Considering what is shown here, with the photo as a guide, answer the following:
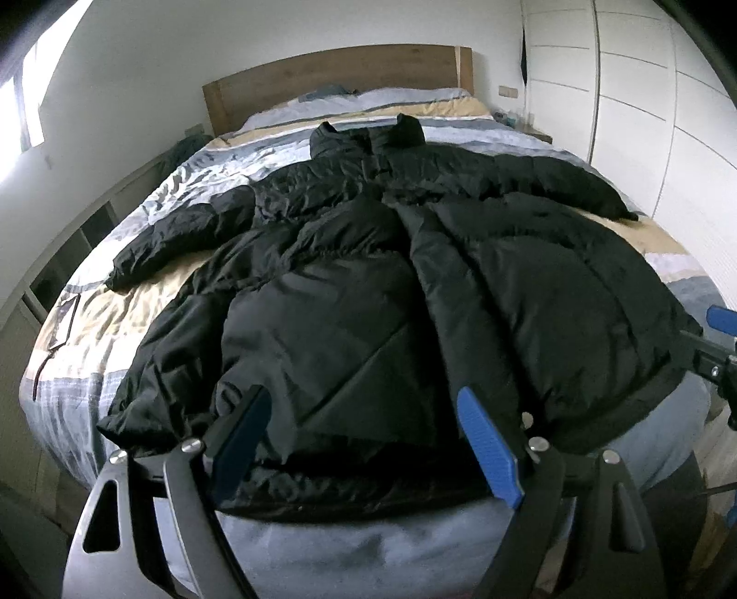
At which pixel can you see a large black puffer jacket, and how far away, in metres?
[369,277], 0.214 metres

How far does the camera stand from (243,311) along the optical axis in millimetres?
212

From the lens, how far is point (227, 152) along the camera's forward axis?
44.08 inches

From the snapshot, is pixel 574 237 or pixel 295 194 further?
pixel 295 194

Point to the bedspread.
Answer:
(115,314)

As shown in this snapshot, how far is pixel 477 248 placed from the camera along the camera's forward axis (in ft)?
0.81

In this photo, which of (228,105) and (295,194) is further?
(228,105)

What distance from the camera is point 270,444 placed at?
0.15 metres

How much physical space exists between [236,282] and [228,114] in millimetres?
2008

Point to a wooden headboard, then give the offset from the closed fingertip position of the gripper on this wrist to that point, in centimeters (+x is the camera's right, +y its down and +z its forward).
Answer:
(341, 79), offset (-16.1, -156.1, 127.7)

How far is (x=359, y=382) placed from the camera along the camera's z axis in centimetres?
15.7

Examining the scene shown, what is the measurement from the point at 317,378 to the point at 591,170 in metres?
1.04

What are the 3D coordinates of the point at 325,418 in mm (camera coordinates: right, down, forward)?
(-22, 59, 147)

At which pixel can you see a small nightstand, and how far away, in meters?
[539,134], 1.413 meters

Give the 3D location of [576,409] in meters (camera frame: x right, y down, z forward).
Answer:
(0.147, 0.070, 0.150)

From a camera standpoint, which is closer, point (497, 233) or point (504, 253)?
point (504, 253)

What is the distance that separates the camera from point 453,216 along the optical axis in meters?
0.30

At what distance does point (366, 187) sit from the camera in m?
0.41

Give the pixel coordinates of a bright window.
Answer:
(19,102)

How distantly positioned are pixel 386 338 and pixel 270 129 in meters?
1.62

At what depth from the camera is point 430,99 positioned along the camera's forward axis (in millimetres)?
1300

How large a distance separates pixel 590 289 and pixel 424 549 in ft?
0.85
